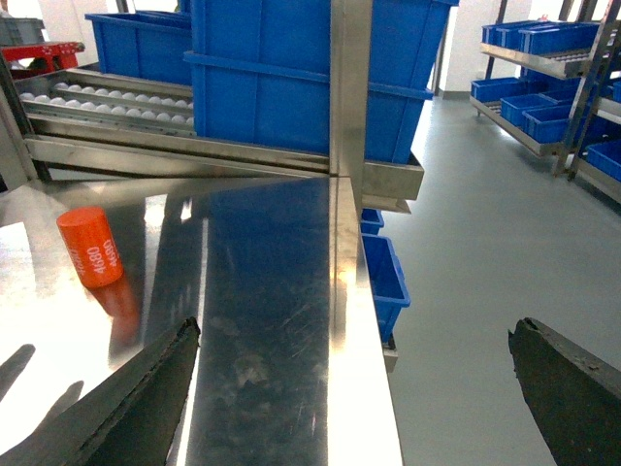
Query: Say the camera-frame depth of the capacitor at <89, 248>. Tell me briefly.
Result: That's 16.6 in.
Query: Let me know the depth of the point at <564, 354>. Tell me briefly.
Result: Approximately 3.1 in.
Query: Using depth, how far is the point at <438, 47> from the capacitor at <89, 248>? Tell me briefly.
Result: It's about 25.4 in.
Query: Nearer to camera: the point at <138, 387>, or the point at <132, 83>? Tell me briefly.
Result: The point at <138, 387> sits closer.
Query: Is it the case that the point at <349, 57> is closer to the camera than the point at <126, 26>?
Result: Yep.
